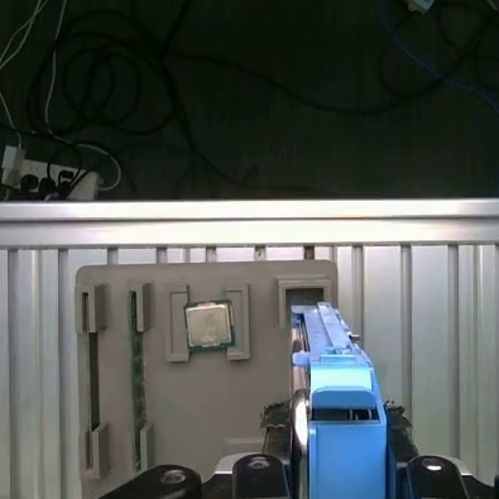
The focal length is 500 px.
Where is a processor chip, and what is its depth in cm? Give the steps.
Pixel: (209, 320)
Endpoints: (207, 302), (212, 348)
Apparent size = √((212 − 207)² + (348 − 302)²) = 46 px
Real size ≈ 3.5 cm
Distance from the camera = focal length × real size / apparent size = 500 × 3.5 / 46 = 38.0 cm
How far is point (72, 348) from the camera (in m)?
0.40
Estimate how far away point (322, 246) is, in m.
0.41
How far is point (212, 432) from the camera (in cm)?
39.7
